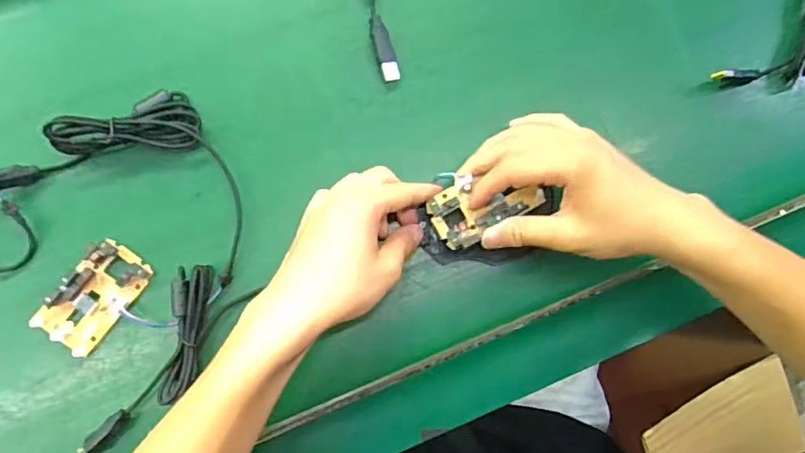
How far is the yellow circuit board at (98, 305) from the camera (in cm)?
38.7
